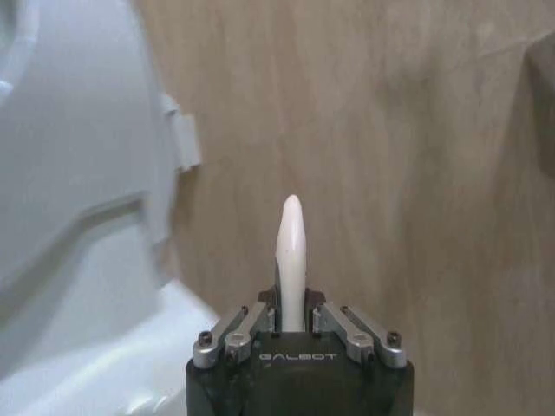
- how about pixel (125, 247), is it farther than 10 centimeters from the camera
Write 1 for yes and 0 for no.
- 1
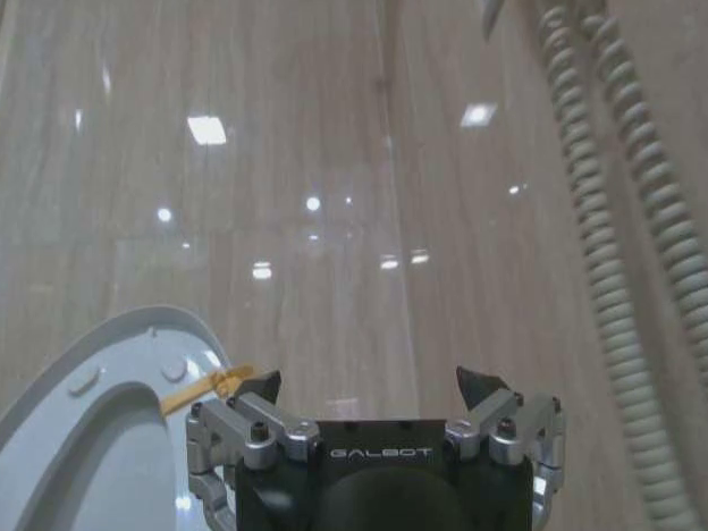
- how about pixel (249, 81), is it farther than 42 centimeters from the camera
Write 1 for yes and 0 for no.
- 1
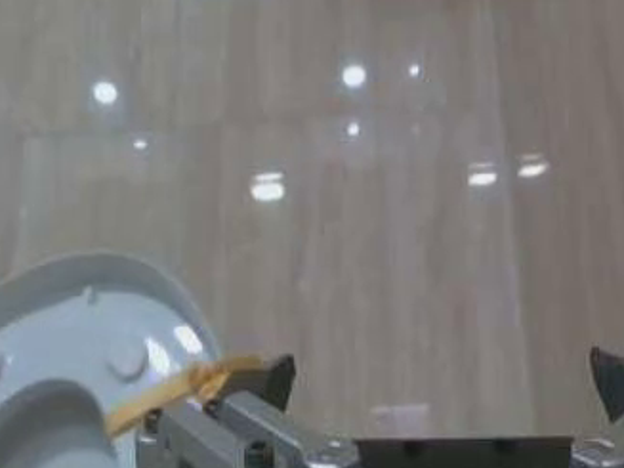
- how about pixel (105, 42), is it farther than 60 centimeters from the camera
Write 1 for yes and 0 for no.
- 1
